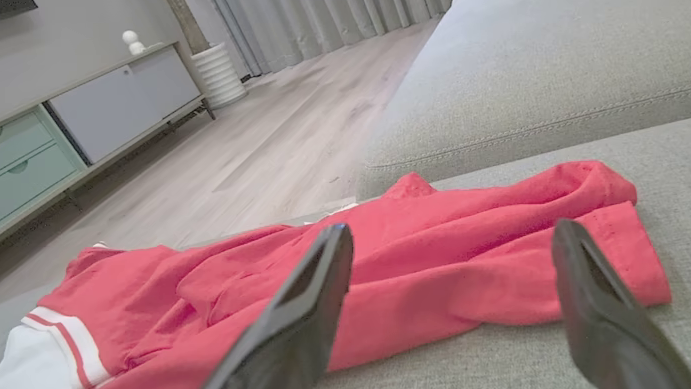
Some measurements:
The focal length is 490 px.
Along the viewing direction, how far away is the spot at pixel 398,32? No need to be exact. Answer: 3.4 m.
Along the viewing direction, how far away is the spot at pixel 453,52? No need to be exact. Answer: 0.8 m.
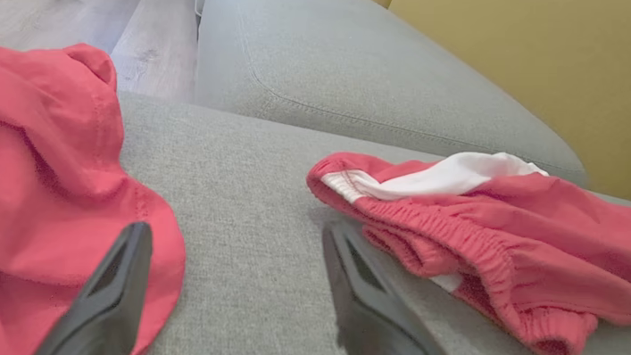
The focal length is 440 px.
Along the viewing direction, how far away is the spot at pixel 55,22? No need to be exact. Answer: 1.3 m.
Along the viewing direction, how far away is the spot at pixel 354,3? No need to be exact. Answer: 1.2 m.
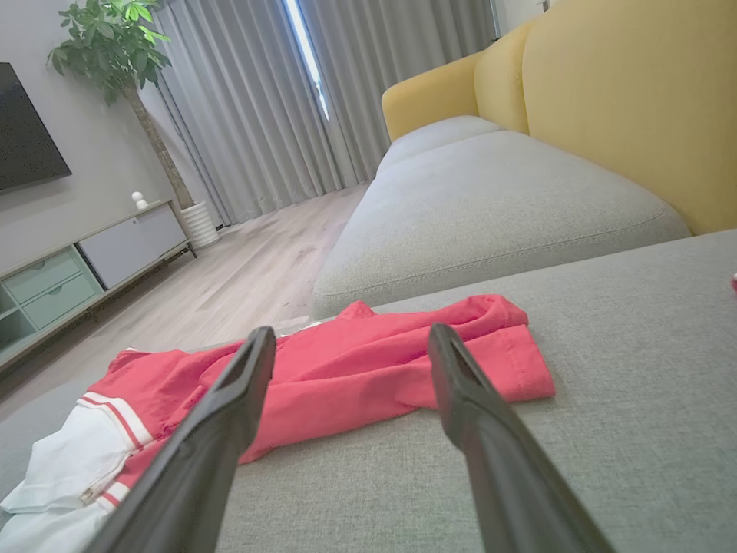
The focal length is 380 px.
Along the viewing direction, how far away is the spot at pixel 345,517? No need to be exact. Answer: 0.2 m.
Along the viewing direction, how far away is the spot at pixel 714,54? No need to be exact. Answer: 0.4 m.
